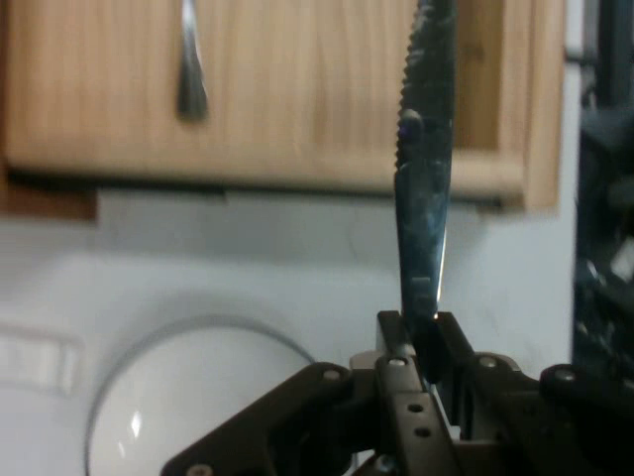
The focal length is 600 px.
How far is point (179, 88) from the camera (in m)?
0.411
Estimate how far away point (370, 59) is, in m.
0.407
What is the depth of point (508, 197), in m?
0.308
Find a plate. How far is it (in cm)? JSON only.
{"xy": [187, 396], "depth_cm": 40.9}
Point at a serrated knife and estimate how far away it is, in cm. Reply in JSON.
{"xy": [423, 178], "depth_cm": 16.5}
